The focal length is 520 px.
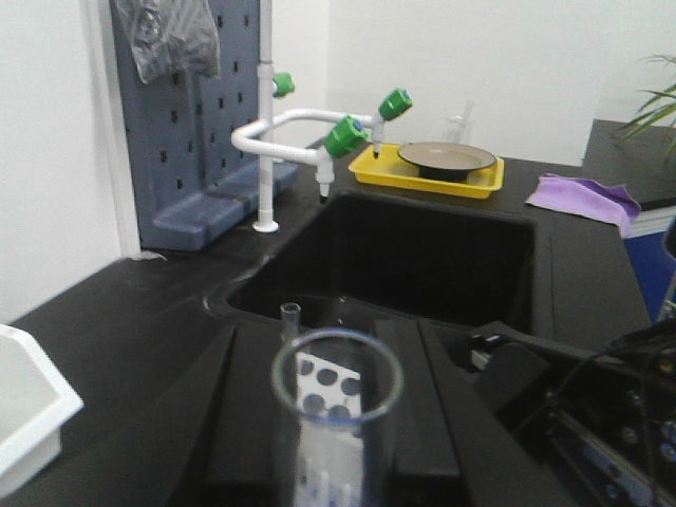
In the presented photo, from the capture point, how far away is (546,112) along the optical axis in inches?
51.06

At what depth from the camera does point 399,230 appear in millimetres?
1069

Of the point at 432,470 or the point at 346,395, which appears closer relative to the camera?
the point at 432,470

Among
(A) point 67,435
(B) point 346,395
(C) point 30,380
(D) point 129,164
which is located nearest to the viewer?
(B) point 346,395

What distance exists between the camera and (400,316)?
3.627ft

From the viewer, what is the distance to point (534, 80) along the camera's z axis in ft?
4.203

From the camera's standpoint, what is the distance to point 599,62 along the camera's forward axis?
1.221 m

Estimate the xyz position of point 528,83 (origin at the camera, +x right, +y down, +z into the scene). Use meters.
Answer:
(0.502, -0.362, 1.288)

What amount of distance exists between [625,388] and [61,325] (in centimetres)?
60.7

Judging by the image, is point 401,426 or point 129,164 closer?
point 401,426

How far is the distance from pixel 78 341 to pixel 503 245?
75.2 centimetres

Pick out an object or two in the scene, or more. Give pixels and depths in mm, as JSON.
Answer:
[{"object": "sink", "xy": [401, 254], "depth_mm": 1084}]

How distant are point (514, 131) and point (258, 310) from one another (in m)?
0.885

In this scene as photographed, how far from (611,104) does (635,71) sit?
0.120 m

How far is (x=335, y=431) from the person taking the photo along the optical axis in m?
0.085

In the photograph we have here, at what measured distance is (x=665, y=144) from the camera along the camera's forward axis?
5.023ft

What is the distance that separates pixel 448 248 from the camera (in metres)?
1.047

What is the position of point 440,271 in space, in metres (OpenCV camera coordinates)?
(0.239, 0.085, 1.069)
